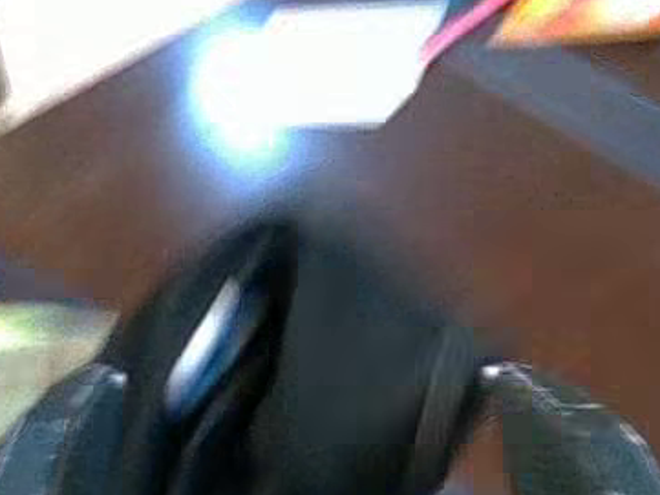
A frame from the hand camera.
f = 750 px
**Question:** Is point x=490, y=17 less than 30 centimetres from the camera?
[1] No
[2] Yes
**Answer:** [1] No

**Question:** Camera-to-point x=556, y=486 range?
[1] 9.1 centimetres
[2] 42.9 centimetres
[3] 4.2 centimetres
[4] 19.8 centimetres
**Answer:** [1] 9.1 centimetres

**Question:** How far is point x=189, y=46 from where the picture was taken?
[1] 39.5 centimetres
[2] 62.4 centimetres
**Answer:** [2] 62.4 centimetres

**Question:** Could you figure out which of point x=244, y=39 and point x=101, y=176 is farther away?
[1] point x=244, y=39
[2] point x=101, y=176
**Answer:** [1] point x=244, y=39

**Question:** Which one is less deep in the scene, point x=600, y=168 or point x=606, y=338?
[1] point x=606, y=338
[2] point x=600, y=168
**Answer:** [1] point x=606, y=338

**Question:** Point x=189, y=46 is how far from point x=490, y=17?
[1] 75.2 centimetres
[2] 24.1 centimetres
[3] 42.5 centimetres
[4] 132.8 centimetres
**Answer:** [2] 24.1 centimetres

